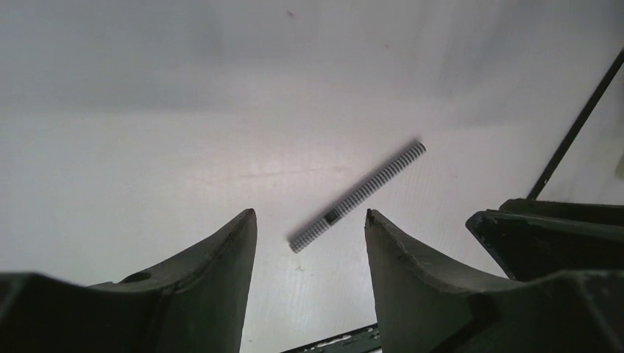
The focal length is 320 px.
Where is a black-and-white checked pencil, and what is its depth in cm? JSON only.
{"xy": [330, 218], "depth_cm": 25.3}
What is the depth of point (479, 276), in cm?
7.1
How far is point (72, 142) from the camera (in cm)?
16.2
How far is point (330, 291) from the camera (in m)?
0.296
